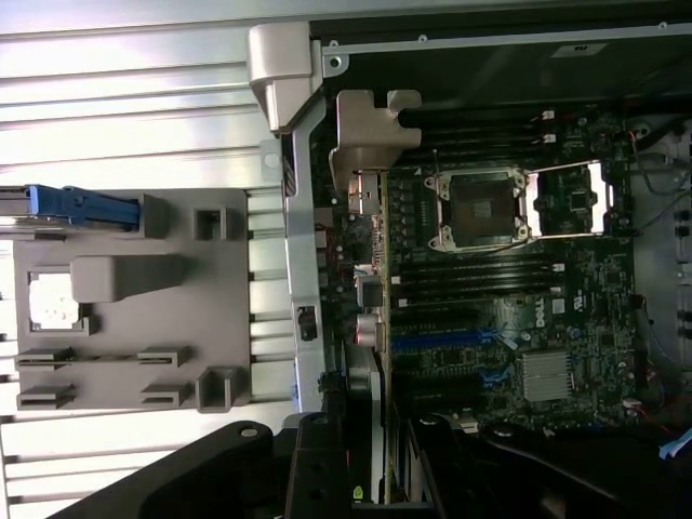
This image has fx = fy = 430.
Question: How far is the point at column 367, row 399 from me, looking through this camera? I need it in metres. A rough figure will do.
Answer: 0.14

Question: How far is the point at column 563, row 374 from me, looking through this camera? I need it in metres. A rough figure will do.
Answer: 0.39

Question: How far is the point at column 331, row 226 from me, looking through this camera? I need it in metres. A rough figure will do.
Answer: 0.36

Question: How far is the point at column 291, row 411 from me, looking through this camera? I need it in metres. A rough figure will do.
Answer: 0.41

